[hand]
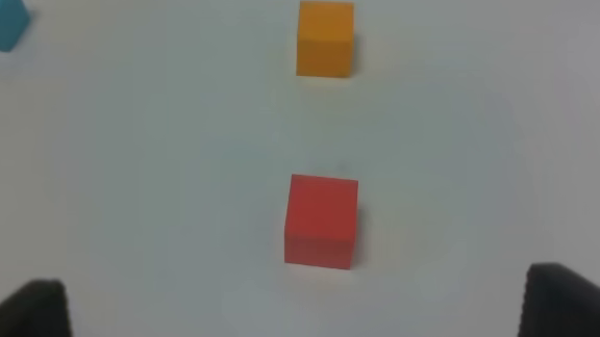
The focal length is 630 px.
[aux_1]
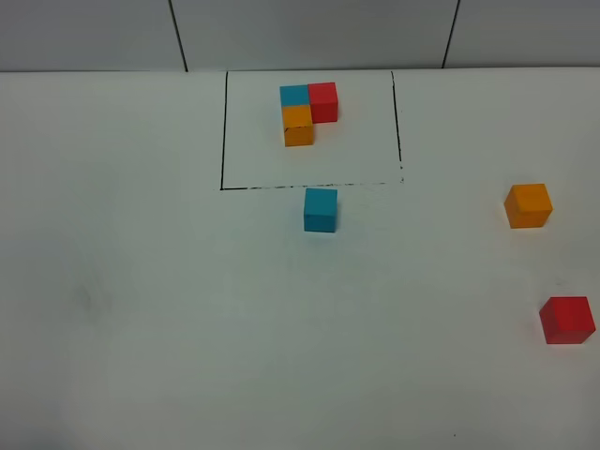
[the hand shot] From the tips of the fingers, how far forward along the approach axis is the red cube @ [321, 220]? approx. 19.3 centimeters
